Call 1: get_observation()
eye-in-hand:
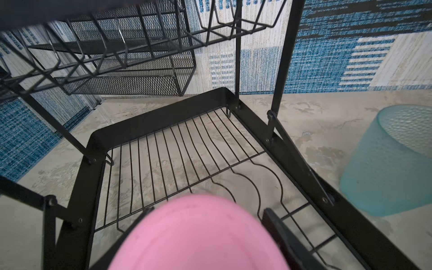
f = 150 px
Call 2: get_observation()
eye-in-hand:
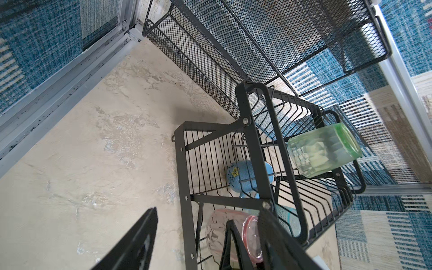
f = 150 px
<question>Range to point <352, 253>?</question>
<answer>About 68 centimetres.</answer>
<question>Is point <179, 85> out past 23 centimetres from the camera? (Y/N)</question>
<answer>Y.</answer>
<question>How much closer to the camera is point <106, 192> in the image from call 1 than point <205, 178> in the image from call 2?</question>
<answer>12 centimetres.</answer>
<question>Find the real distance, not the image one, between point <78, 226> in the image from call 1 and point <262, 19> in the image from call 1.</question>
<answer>About 49 centimetres.</answer>
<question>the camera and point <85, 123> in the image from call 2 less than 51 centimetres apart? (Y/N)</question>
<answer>Y.</answer>
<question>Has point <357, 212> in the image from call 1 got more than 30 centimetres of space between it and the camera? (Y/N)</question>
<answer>N.</answer>
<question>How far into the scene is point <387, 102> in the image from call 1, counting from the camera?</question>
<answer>About 31 centimetres.</answer>
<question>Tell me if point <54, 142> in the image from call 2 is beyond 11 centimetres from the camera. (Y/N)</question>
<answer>Y.</answer>
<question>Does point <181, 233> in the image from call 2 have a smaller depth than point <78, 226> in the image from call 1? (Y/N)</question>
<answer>N.</answer>
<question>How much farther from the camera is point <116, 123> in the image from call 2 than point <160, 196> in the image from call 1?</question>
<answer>9 centimetres.</answer>
